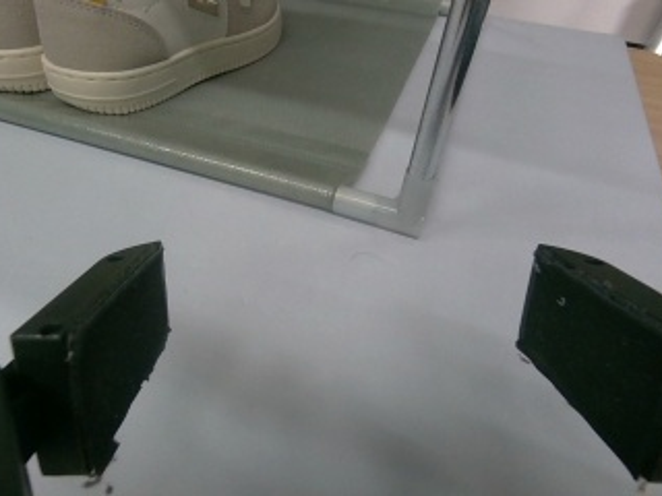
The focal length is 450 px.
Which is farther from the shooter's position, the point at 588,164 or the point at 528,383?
the point at 588,164

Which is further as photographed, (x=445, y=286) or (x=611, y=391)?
(x=445, y=286)

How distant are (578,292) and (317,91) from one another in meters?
0.203

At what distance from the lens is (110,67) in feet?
0.663

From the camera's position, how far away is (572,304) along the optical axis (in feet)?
0.279

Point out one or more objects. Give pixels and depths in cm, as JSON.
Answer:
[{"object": "shoes", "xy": [118, 48], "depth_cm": 20.0}]

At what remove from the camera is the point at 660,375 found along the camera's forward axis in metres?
0.069

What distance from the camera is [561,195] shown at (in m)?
0.207

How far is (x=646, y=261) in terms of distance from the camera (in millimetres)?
182

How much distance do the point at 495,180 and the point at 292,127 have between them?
100 mm

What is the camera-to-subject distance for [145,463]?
0.110 metres

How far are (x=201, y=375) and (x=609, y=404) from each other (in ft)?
0.325

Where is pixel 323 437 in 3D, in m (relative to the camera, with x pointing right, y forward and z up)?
(-0.002, 0.120, -0.051)

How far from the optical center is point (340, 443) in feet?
0.393

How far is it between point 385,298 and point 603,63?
0.275m

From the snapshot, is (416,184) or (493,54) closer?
(416,184)

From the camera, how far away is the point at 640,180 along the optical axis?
22.1 centimetres

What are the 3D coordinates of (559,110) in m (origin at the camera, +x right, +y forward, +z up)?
(0.130, 0.265, 0.078)
